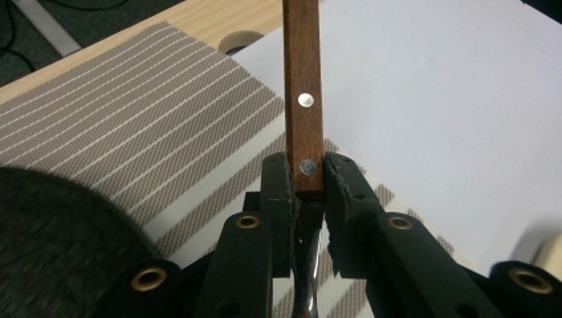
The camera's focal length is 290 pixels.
The depth at the riveted handle located at 302,100 is 3.8 inches.
From where the picture was taken, the dark dish located at 53,244 is about 5.3 inches away.
Going straight from the dark dish located at 53,244 to the riveted handle located at 302,100 covers 5.3 inches.
Pixel 298,31 and pixel 85,102 sit about 6.6 inches from each other.
